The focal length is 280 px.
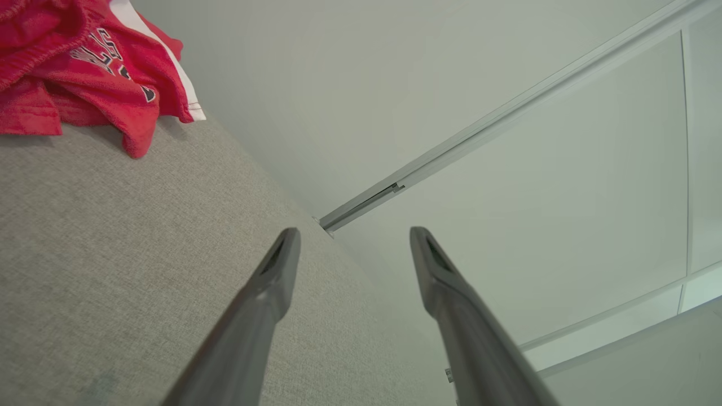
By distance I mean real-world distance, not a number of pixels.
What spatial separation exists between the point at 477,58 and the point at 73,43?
655 mm

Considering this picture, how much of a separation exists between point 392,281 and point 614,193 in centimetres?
71.9

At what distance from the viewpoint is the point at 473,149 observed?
71.5 cm

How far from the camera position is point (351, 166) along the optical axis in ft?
2.362

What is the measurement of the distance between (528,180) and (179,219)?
2.703 feet

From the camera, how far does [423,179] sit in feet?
2.483

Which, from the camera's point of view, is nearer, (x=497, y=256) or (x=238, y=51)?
(x=238, y=51)

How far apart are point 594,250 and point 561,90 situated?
59.6 centimetres

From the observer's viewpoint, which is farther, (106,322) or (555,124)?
(555,124)

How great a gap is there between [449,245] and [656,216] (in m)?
0.664

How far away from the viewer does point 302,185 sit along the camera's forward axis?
74.0cm

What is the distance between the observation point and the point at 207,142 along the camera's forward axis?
1.070 ft

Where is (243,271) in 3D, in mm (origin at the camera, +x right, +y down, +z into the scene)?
(-107, 71, 256)

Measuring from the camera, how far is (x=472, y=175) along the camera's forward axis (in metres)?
0.761

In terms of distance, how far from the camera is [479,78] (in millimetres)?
628

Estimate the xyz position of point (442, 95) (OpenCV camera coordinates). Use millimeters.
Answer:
(189, -232, 643)

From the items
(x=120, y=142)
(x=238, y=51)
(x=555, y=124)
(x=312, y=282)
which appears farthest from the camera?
(x=555, y=124)

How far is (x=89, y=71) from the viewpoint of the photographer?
175 millimetres

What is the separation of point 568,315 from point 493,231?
57.9cm

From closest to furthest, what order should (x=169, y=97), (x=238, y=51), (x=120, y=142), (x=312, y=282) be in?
(x=120, y=142)
(x=169, y=97)
(x=312, y=282)
(x=238, y=51)

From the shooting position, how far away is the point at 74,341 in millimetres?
132

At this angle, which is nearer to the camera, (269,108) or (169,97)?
(169,97)

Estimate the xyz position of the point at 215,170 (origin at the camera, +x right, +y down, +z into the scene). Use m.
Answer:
(-0.161, -0.028, 0.308)
